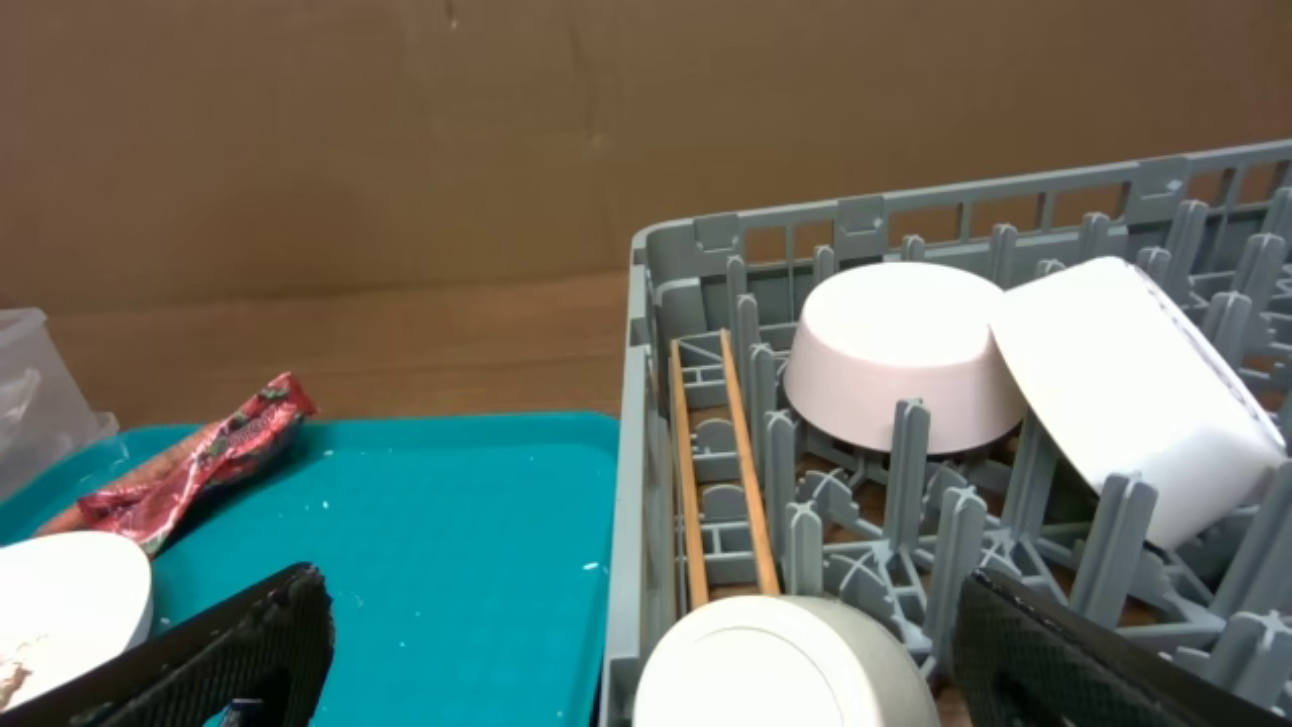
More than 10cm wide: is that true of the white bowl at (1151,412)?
no
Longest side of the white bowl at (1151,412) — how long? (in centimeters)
Looks like 10.3cm.
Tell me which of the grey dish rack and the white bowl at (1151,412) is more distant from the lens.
The grey dish rack, it's more distant.
